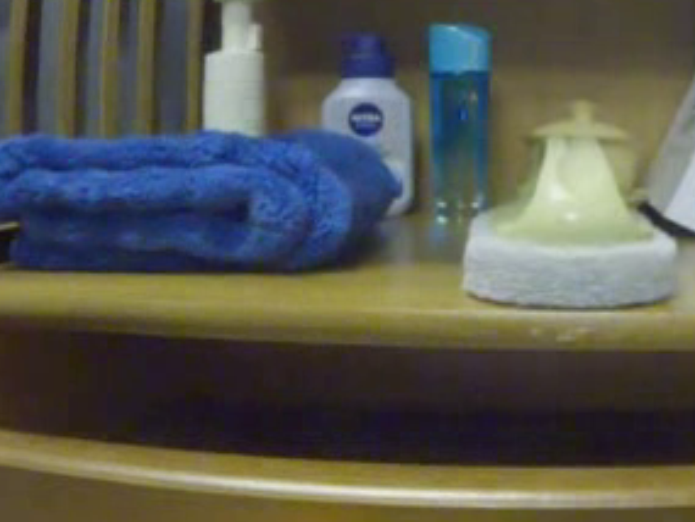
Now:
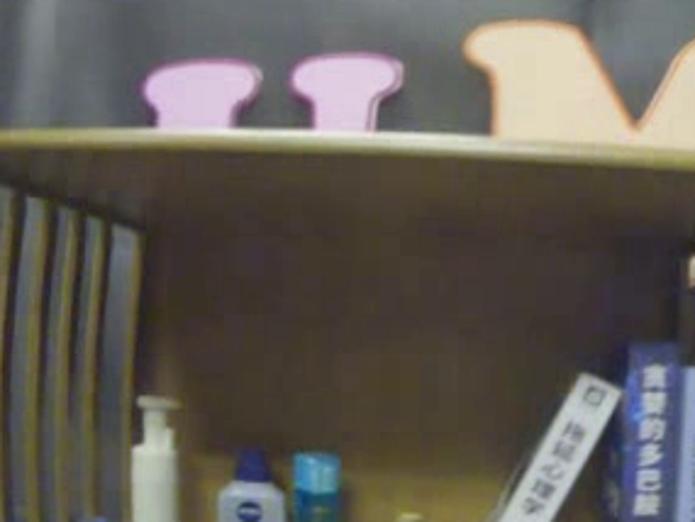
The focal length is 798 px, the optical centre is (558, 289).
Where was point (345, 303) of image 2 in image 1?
out of view
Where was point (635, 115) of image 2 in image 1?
out of view
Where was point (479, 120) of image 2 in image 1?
out of view
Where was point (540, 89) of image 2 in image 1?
out of view
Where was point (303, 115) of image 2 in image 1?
out of view
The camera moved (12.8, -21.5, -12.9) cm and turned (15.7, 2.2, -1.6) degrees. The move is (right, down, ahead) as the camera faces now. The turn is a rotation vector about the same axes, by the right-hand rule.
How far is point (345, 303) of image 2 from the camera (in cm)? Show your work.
Same point in image 1: out of view, so can't triangulate
Depth by eye ≈ 74.3 cm
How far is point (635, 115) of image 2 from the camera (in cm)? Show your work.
Same point in image 1: out of view, so can't triangulate
Depth by eye ≈ 83.1 cm
